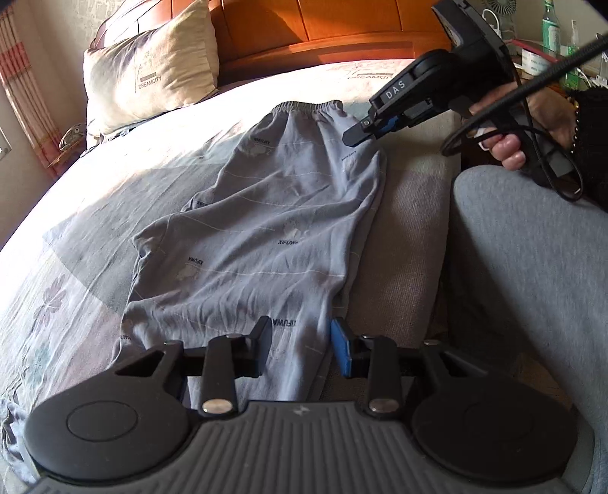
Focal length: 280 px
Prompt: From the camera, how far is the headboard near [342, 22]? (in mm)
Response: approximately 535 millimeters

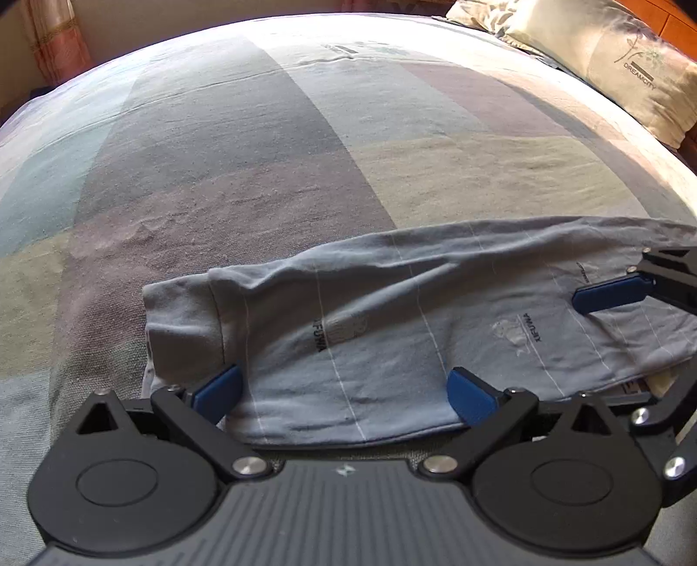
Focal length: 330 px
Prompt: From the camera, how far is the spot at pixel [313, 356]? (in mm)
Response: approximately 149 millimeters

